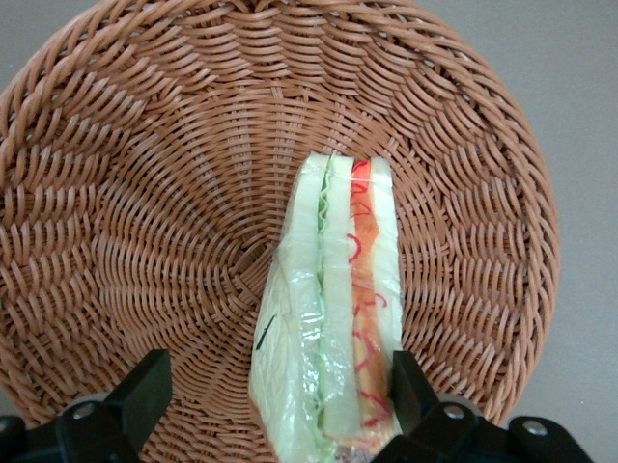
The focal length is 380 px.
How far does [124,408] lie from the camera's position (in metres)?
0.113

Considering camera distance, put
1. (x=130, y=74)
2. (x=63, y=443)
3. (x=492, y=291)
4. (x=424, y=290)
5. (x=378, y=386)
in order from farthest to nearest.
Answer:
(x=424, y=290) → (x=492, y=291) → (x=130, y=74) → (x=378, y=386) → (x=63, y=443)

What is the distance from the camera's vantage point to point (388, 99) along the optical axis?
19.8cm

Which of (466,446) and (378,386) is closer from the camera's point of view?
(466,446)

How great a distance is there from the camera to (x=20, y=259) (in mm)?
197

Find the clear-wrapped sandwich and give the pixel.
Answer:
(337,288)

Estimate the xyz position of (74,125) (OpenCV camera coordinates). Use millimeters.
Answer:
(-120, -56, 189)

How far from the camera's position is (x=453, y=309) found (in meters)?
0.224

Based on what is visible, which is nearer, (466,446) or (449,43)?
(466,446)

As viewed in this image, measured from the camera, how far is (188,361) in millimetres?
237

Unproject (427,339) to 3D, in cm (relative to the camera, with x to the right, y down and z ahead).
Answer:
(7.2, 6.4, 23.2)

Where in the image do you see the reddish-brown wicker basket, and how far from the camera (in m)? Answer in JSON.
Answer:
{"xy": [146, 192], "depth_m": 0.219}

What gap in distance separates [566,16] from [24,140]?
29.3 centimetres

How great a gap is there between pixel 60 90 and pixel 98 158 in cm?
4.4

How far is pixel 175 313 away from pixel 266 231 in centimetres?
7.8

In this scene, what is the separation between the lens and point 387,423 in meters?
0.140

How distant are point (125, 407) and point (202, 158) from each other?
141 millimetres

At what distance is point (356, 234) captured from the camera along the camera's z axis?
16.2 centimetres

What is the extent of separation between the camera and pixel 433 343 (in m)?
0.230
